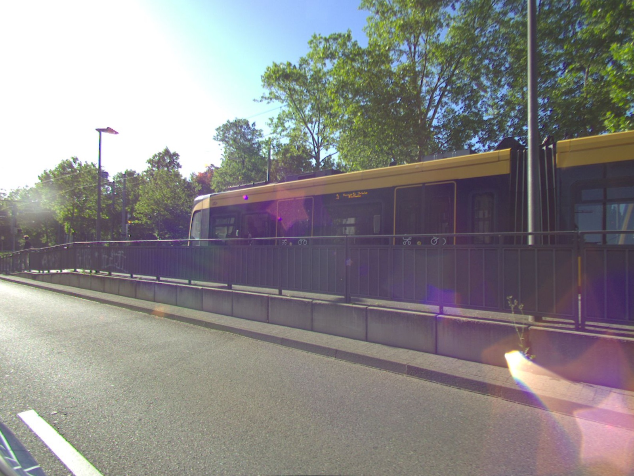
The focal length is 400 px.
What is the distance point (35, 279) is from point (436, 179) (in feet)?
51.3

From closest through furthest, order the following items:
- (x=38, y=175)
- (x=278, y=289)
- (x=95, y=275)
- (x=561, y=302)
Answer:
(x=561, y=302)
(x=278, y=289)
(x=95, y=275)
(x=38, y=175)

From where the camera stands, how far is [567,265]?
3.95 m

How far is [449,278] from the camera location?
15.6ft

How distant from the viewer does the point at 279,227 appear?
12.9 m

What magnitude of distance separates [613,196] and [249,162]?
119 ft

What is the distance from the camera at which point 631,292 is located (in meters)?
3.63

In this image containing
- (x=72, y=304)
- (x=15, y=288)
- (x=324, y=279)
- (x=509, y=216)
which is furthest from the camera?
(x=15, y=288)

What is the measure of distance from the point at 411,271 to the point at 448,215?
3985 millimetres

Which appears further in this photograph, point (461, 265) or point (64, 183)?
point (64, 183)

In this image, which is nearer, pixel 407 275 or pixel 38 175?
pixel 407 275

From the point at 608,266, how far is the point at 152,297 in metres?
8.68

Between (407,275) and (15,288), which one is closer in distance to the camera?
(407,275)

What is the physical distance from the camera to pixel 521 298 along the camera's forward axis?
165 inches

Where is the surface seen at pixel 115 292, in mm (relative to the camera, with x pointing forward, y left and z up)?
(10591, 5438, -1426)

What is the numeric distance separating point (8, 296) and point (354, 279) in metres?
11.1

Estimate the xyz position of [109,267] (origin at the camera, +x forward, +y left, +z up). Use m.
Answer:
(11.27, 5.95, -0.82)

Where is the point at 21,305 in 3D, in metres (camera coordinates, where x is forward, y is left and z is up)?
(9.58, 7.20, -1.60)

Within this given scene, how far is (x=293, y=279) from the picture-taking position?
6.45 m

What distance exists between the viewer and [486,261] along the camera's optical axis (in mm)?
4476

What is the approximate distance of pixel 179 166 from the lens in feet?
231

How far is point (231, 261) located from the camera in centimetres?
751

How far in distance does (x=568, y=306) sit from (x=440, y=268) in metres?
1.34
